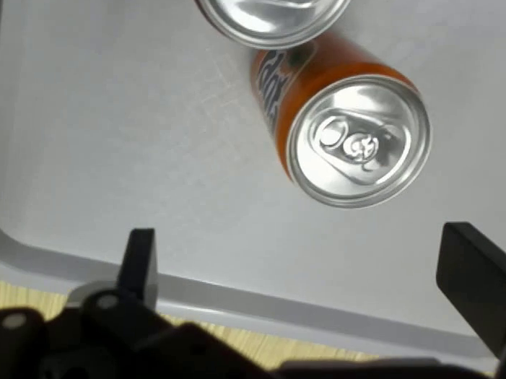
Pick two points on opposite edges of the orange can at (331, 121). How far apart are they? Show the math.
Actual size ~ 5.3 cm
Opposite edges: (275, 144), (416, 88)
Apparent size = sqrt((416 - 275)**2 + (144 - 88)**2) = 152 px
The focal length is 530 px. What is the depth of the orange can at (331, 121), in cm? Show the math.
Distance = focal length * actual size / apparent size = 530 * 5.3 / 152 = 18.5 cm
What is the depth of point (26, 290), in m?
0.349
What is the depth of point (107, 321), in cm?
10.6
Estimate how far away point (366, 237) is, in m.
0.336
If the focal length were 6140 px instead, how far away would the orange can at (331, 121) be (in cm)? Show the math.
Distance = focal length * actual size / apparent size = 6140 * 5.3 / 152 = 214.1 cm
